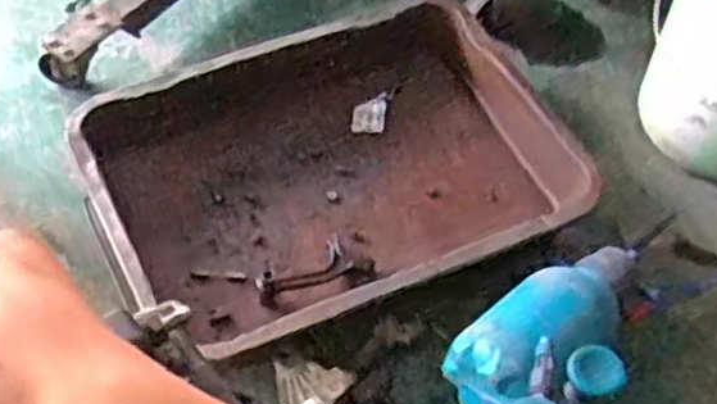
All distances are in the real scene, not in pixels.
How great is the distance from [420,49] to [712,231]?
60.6cm

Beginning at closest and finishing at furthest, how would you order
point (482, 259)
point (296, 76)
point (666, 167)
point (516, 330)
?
point (516, 330) < point (482, 259) < point (296, 76) < point (666, 167)

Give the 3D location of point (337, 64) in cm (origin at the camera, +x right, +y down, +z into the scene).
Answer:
(-3.3, -21.1, 140.1)

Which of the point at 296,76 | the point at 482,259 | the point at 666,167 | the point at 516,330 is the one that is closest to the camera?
the point at 516,330

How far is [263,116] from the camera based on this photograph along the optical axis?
4.388 feet

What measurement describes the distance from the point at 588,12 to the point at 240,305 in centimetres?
90.1

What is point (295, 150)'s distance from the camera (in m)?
1.353

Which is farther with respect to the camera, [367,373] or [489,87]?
[489,87]

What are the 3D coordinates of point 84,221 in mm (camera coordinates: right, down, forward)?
(-392, 27, 1254)

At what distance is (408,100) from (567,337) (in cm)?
49.2

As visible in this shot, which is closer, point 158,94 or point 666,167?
point 158,94

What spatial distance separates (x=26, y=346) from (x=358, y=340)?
3.149 feet

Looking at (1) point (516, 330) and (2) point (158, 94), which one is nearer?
(1) point (516, 330)

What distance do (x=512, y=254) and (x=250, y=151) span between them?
40.2 centimetres

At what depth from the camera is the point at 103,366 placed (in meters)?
0.223

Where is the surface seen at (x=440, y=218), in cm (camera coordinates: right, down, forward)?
(12.1, 2.5, 135.7)

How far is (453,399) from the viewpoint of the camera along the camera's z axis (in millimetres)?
1192

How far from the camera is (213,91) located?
1.306m

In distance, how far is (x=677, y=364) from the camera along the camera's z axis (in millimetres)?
1267

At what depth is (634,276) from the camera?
1.272m

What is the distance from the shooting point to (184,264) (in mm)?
1246

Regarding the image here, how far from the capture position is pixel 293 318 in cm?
108.1

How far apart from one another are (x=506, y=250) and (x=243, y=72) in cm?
45.6
